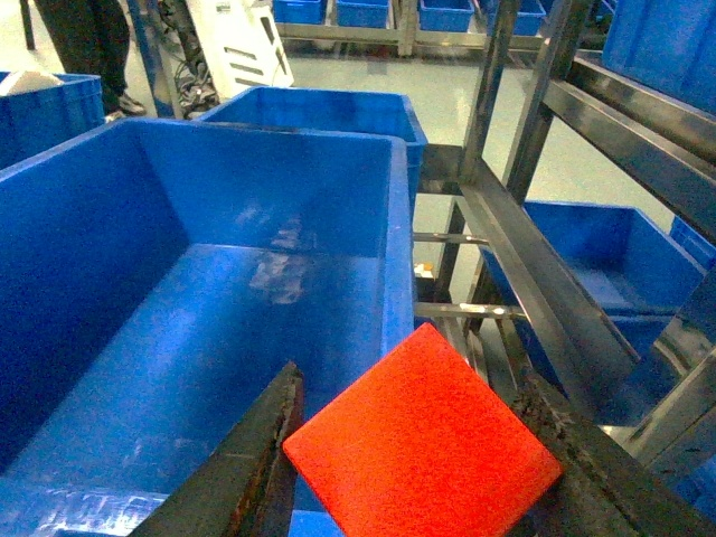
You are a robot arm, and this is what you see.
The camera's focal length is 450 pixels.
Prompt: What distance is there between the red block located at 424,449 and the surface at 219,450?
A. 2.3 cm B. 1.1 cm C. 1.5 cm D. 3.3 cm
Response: D

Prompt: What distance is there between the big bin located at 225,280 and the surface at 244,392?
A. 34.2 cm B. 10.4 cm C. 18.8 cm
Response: C

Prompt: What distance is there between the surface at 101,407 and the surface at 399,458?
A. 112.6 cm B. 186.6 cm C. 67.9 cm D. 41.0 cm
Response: D

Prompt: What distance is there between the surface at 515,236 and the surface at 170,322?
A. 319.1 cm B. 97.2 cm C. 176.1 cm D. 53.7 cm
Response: D

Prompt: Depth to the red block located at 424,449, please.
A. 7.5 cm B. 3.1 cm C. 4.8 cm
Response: A

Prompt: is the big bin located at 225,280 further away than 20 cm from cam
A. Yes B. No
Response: A

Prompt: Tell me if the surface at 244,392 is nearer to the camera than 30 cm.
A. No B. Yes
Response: A

